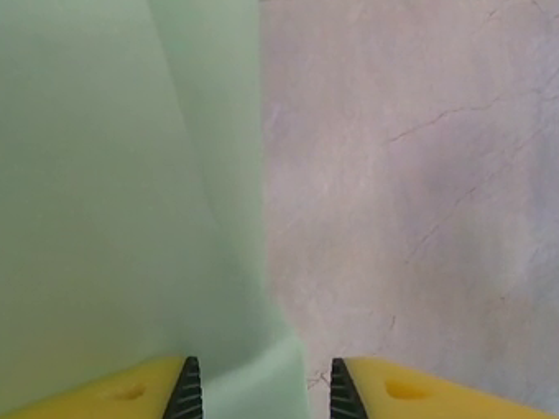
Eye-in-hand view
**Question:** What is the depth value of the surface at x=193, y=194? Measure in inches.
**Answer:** 3.7 in

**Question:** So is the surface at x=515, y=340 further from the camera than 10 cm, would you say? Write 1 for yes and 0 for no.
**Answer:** 1

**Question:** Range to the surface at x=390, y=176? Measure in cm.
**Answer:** 13.0 cm

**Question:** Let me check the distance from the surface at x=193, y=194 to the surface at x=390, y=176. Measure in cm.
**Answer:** 5.1 cm

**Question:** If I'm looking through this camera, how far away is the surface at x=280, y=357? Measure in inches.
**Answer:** 4.6 in

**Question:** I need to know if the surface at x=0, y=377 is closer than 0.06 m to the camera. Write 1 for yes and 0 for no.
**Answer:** 0

